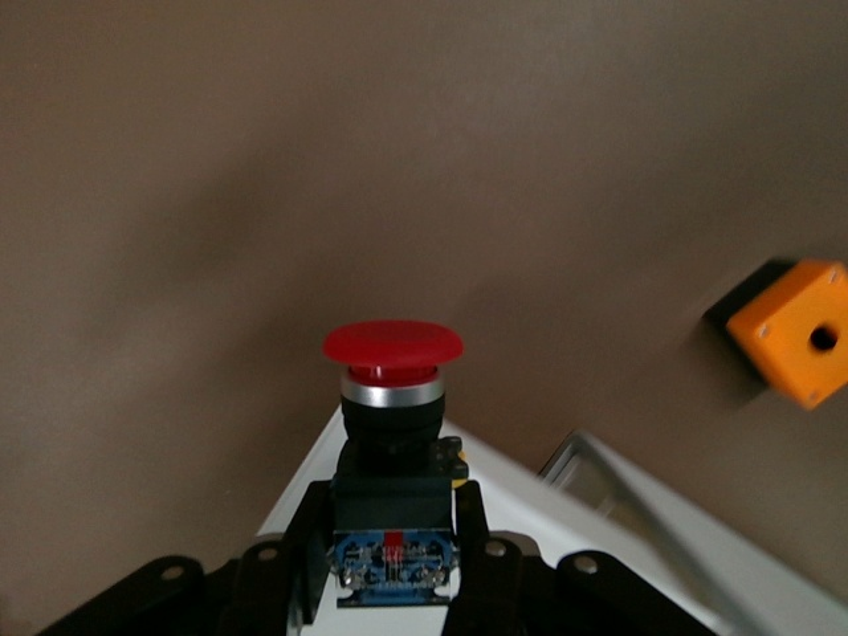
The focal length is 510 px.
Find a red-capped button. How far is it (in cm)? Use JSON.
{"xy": [402, 351], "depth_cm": 13.3}
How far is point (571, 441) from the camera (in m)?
0.42
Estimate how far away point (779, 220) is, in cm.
40.0
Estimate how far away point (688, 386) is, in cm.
42.5
